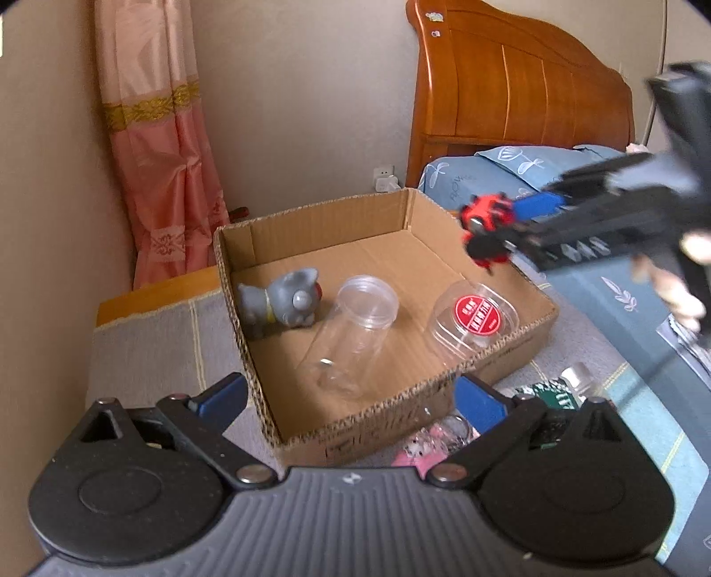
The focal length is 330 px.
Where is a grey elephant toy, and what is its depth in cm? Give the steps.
Location: (289, 301)
Edges: (275, 280), (285, 326)
Apparent size = √((285 - 275)² + (326 - 280)²) = 47 px
Actual size ≈ 4.0 cm
Depth = focal length · actual size / apparent size = 330 · 4.0 / 47 = 28.1 cm
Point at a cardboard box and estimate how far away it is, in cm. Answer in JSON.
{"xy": [396, 237], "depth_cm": 42.8}
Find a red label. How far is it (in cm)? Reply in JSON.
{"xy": [475, 313], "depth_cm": 27.1}
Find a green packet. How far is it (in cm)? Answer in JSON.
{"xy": [554, 391], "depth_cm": 22.9}
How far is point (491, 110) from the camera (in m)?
0.975
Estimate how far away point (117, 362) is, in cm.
27.2
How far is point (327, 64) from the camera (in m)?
0.861
